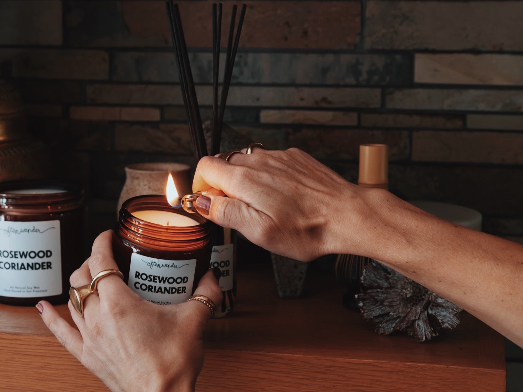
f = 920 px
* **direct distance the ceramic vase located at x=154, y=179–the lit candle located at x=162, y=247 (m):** 0.148
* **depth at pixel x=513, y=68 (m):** 0.903
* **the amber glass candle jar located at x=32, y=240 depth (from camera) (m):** 0.777
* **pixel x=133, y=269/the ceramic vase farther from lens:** ceramic vase
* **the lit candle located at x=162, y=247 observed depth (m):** 0.688
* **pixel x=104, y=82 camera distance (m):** 0.978
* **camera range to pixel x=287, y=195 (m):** 0.670
